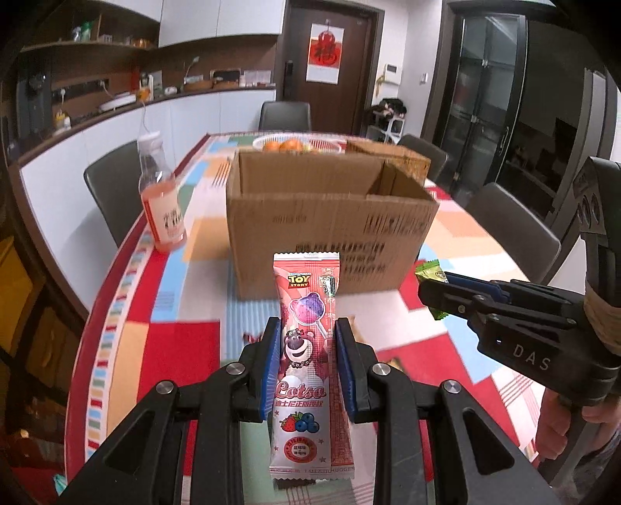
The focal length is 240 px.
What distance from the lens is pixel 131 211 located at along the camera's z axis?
0.64 meters

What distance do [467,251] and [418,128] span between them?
1874 mm

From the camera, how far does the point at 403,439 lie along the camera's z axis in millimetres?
47

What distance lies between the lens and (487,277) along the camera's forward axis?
0.39m

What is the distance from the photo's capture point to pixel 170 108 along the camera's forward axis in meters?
1.42

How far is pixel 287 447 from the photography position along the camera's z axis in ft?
0.28

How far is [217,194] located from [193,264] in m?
0.24

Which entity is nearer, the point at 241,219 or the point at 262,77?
the point at 241,219

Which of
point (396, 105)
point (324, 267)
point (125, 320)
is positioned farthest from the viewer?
point (396, 105)

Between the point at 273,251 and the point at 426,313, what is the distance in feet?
0.77

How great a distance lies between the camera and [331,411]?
95 mm

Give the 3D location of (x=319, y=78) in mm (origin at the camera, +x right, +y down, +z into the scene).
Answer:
(117, -1878, 1876)

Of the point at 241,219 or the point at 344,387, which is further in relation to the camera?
the point at 241,219

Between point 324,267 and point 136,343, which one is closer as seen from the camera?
point 324,267

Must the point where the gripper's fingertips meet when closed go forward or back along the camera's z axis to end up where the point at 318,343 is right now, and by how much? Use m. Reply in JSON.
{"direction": "back", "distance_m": 0.020}

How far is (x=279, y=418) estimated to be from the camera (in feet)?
0.31

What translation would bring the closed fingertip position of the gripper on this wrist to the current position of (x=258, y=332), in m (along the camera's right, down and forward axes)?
(-0.059, 0.046, 0.140)

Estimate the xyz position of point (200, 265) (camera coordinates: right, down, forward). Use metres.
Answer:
(-0.166, 0.002, 0.342)

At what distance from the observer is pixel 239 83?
1.59 meters

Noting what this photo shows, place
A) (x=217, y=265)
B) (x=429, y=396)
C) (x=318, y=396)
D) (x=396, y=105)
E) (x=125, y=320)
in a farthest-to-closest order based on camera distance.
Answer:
(x=396, y=105)
(x=217, y=265)
(x=125, y=320)
(x=318, y=396)
(x=429, y=396)

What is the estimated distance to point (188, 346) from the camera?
0.24 m

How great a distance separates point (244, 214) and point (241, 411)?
0.18 m

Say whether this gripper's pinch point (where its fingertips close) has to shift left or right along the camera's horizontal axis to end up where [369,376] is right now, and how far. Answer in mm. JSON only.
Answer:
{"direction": "right", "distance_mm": 22}

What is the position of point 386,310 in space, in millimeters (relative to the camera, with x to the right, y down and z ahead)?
(108, 64, 313)

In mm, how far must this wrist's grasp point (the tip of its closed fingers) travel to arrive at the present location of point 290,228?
123

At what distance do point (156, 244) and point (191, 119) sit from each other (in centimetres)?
182.9

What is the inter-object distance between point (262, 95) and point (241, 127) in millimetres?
328
